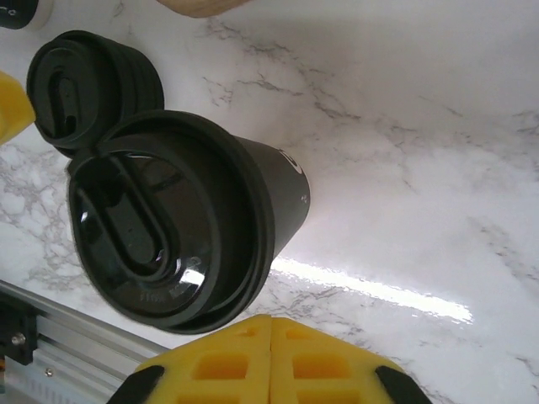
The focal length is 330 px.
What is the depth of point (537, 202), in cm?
17.1
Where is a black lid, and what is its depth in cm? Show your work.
Location: (162, 218)
Edge pixels: (138, 133), (188, 320)
Size in the image = sqrt((188 - 138)^2 + (320 - 133)^2) = 194 px
True size: about 6.6 cm
Distance = focal length * true size / size in the image = 330 * 6.6 / 194 = 11.2 cm
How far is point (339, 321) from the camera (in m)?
0.224
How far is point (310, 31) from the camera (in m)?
0.201
